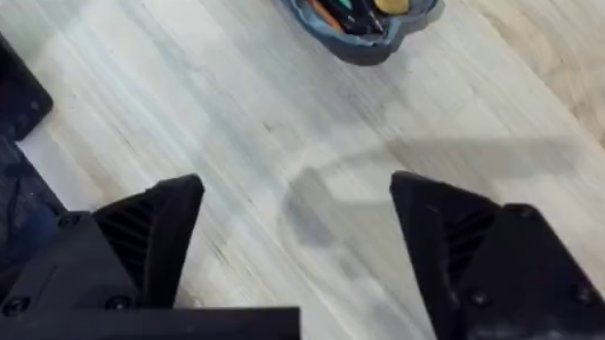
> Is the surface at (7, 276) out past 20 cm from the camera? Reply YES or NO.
YES
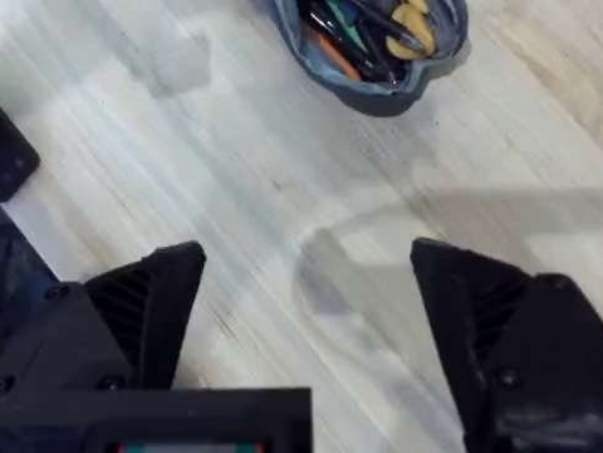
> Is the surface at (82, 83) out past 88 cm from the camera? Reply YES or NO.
NO
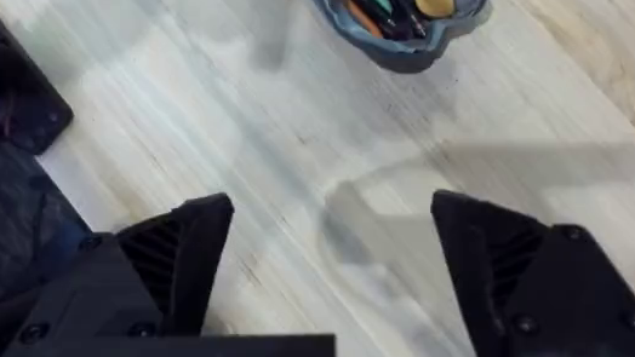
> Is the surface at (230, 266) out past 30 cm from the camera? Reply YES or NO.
YES
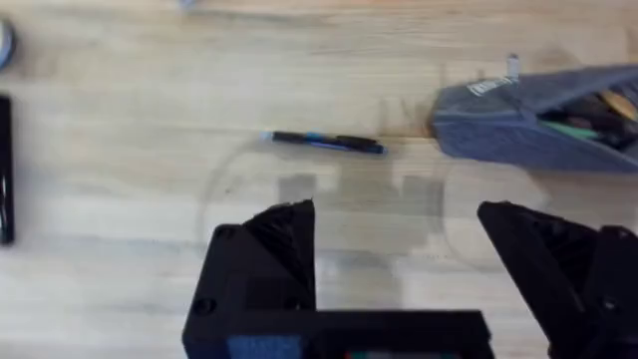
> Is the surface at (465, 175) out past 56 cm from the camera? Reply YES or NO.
NO
